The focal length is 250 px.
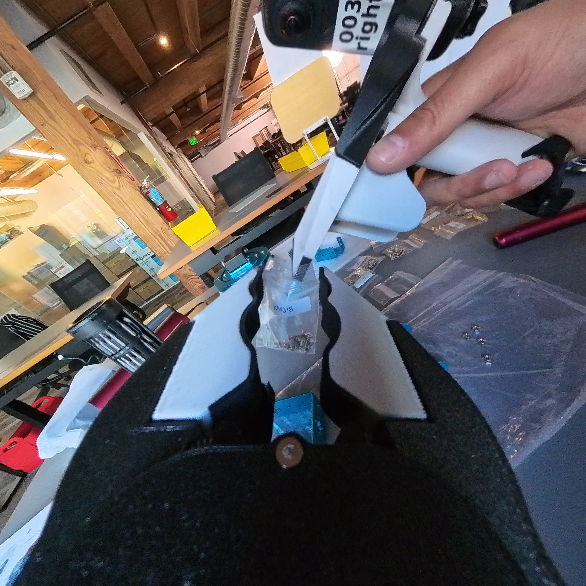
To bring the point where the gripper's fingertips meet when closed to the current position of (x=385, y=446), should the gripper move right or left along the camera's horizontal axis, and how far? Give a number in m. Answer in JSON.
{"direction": "right", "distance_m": 0.023}

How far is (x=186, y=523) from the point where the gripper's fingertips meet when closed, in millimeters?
124

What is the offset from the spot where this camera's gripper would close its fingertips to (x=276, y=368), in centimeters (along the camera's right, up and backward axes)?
(-2.1, -11.4, -17.1)

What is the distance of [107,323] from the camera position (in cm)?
27.8

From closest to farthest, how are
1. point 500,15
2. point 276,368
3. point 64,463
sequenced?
point 276,368 → point 64,463 → point 500,15

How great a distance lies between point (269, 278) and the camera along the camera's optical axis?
0.141 meters

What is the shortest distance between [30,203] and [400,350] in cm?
500.9

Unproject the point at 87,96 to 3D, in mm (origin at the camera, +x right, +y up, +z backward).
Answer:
(-2478, 2364, -2964)

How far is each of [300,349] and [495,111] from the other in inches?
6.38

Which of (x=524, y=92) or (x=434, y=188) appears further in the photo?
(x=434, y=188)

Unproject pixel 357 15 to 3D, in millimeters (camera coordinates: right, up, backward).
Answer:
(38, 164, -145)

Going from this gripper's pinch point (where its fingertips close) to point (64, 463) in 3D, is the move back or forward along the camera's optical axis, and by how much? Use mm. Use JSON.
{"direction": "forward", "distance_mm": 250}

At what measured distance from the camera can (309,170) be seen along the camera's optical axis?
1.302 metres

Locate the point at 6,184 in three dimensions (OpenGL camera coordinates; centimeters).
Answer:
(-401.4, 152.3, -344.2)

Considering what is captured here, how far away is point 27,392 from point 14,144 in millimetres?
3107

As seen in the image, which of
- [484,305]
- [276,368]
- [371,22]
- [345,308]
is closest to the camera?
[345,308]

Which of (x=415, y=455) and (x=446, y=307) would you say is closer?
(x=415, y=455)

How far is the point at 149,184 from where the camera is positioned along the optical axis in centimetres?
229.0

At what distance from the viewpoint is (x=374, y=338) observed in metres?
0.086

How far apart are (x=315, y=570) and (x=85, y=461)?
5.1 cm

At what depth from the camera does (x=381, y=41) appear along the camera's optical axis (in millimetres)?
118

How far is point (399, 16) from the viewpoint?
4.13 inches

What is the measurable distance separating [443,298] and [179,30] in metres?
7.226

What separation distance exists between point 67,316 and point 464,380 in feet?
7.898

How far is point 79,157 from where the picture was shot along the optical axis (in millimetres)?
1976

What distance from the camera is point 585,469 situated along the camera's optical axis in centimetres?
13.9
